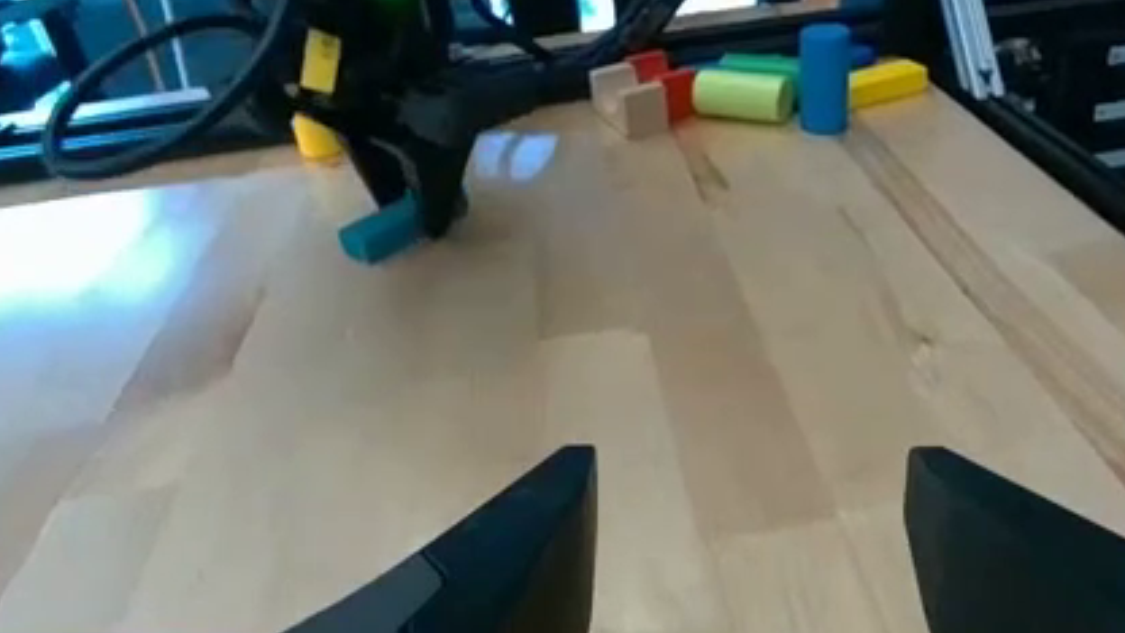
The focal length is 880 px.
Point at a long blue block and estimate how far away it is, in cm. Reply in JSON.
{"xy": [385, 233], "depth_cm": 45.5}
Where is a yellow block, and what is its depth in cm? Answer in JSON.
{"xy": [891, 82], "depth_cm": 56.4}
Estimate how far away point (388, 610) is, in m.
0.065
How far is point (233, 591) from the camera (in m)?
0.281
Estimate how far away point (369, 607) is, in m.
0.065
